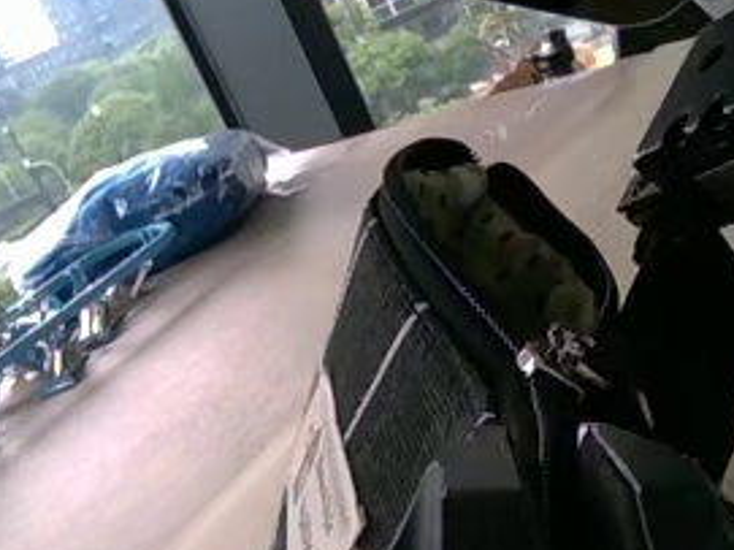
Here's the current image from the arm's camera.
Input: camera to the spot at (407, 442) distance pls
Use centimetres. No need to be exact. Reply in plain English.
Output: In this image, the depth of the spot at (407, 442) is roughly 13 centimetres.
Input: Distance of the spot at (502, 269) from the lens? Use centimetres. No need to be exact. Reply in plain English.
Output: In camera coordinates, the spot at (502, 269) has a depth of 15 centimetres.
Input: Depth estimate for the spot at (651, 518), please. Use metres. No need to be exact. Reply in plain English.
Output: Relative to the camera, the spot at (651, 518) sits at a depth of 0.07 metres.
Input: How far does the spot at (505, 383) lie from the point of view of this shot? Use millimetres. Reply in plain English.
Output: The range from the camera to the spot at (505, 383) is 120 millimetres.
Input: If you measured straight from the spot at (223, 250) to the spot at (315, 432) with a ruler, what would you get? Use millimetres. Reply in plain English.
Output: A straight line from the spot at (223, 250) to the spot at (315, 432) would be 477 millimetres long.
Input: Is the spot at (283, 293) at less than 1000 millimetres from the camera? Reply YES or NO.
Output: YES
